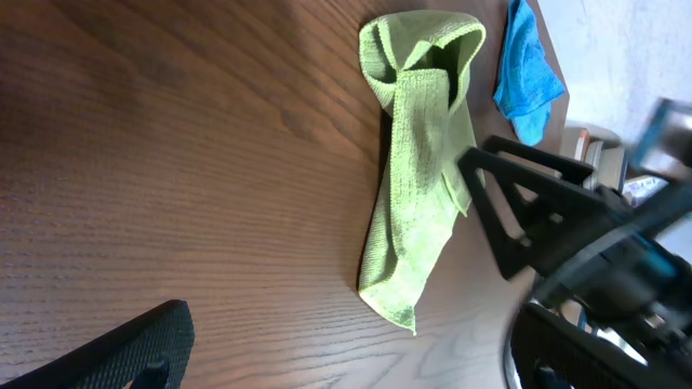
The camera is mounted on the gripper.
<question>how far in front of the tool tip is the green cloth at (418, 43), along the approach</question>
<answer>198 millimetres</answer>
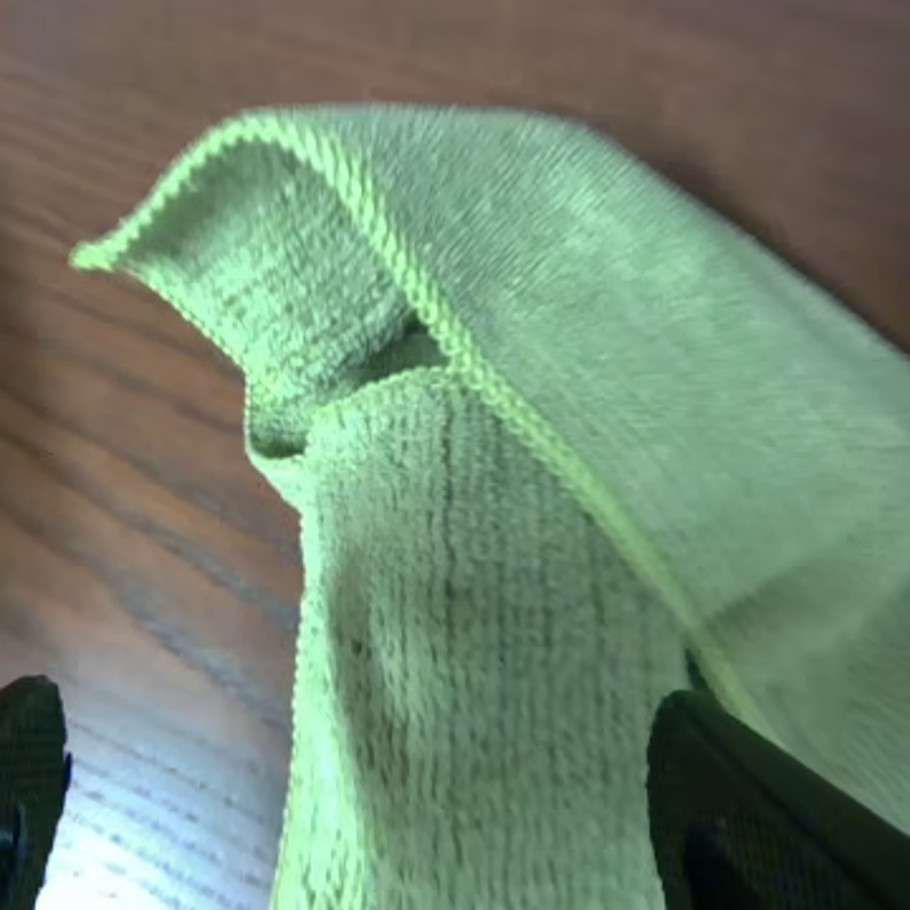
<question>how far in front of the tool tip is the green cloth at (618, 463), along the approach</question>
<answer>46 millimetres</answer>
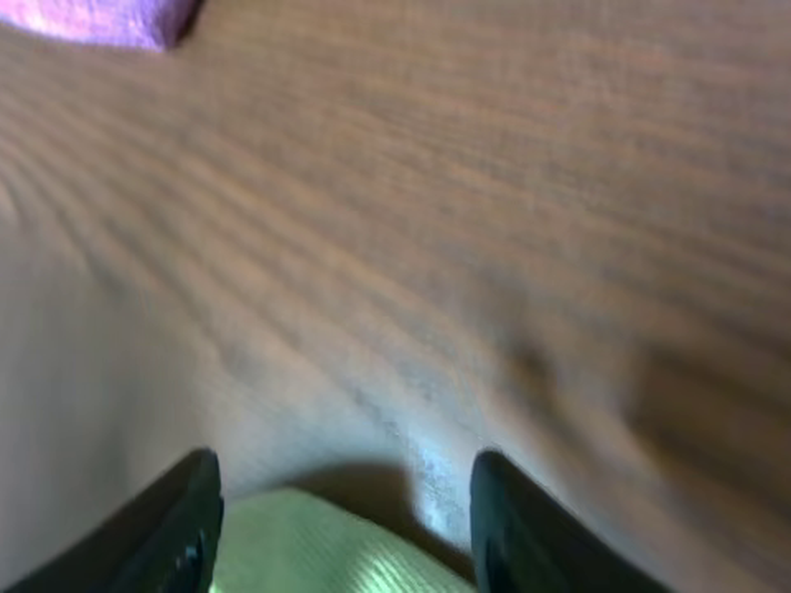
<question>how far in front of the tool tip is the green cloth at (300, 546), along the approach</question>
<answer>25 millimetres</answer>
